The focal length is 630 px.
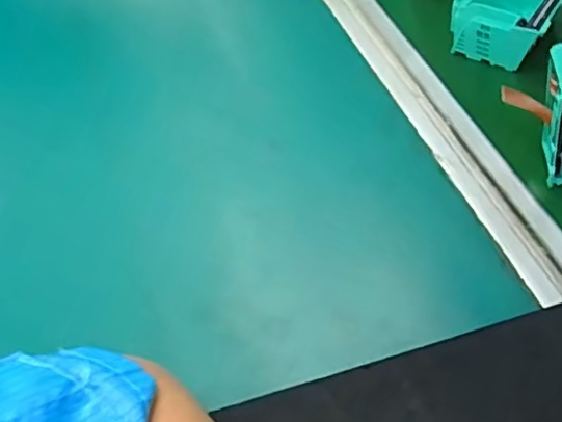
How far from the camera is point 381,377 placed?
0.985 ft

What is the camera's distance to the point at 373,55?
47.7 centimetres

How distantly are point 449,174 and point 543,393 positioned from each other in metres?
0.159

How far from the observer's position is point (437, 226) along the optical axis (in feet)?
1.212

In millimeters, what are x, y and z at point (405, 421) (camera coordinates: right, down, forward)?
(59, 99, 283)

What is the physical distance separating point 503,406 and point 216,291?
18.1cm

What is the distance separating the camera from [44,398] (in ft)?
0.772

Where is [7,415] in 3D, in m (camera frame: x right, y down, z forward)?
(-0.084, 0.067, 0.224)

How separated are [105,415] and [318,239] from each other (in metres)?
0.181

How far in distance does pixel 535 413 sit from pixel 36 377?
0.677 ft

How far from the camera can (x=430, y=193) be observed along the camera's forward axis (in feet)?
1.264

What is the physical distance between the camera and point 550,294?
0.312 metres

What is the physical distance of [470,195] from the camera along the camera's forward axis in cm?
37.1

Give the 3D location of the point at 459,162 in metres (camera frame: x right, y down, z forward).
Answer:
(0.116, -0.031, 0.389)

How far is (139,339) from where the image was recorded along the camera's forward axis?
1.216 ft

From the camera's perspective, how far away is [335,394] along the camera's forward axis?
0.303 meters
